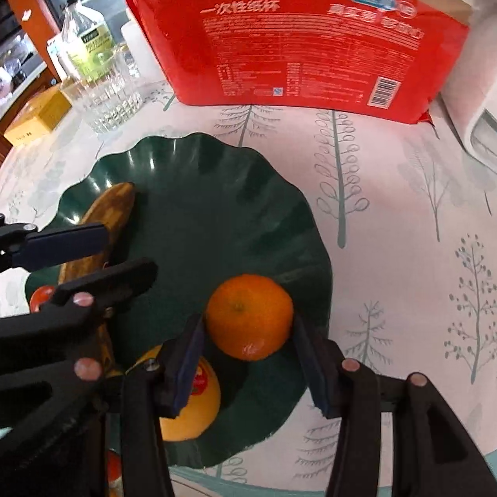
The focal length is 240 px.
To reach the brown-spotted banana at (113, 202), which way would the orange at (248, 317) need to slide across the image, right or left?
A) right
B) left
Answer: B
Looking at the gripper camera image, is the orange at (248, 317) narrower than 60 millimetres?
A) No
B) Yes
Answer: B
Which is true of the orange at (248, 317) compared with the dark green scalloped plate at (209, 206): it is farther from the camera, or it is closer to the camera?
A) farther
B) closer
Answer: B
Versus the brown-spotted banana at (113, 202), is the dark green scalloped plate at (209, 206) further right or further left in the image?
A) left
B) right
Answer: B
